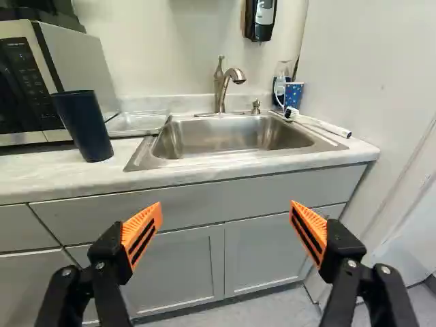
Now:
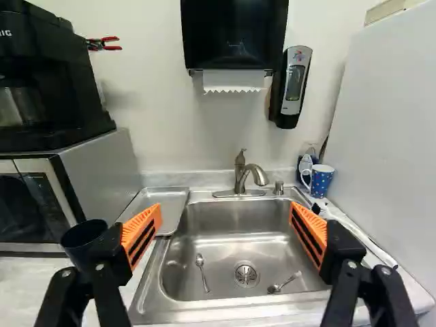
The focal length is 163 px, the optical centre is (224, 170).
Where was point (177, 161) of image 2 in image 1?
[155, 84]
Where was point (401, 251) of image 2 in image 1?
[354, 125]
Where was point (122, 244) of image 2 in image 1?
on the gripper
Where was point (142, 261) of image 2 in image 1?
[132, 146]
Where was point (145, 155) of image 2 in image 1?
[120, 76]
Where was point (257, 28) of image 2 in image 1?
out of view
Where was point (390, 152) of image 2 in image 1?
[347, 44]
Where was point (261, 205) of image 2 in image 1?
[241, 122]
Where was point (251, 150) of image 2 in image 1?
hidden
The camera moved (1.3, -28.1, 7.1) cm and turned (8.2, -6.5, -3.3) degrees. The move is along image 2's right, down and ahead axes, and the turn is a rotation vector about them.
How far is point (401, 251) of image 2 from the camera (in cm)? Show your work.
Match in image 1: (354, 125)
Lens distortion: too large to triangulate
Estimated depth ≈ 44.6 cm
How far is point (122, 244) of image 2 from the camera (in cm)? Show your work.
Match in image 1: it moves with the camera, so can't triangulate
Estimated depth ≈ 11.8 cm
